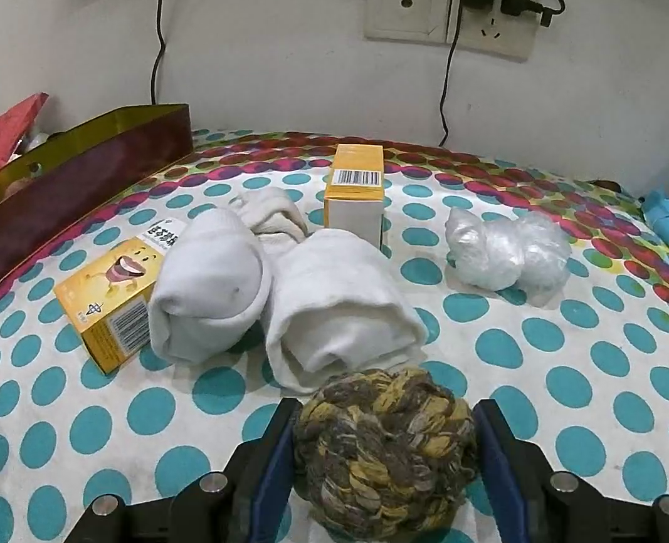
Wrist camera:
the spot at pixel (146,481) depth estimate - 11.9 cm.
straight-line distance the spot at pixel (572,165) to the spot at pixel (140,125) - 44.7 cm.
proximity winner the spot at pixel (607,30) vs the spot at pixel (139,80) - The spot at pixel (607,30).
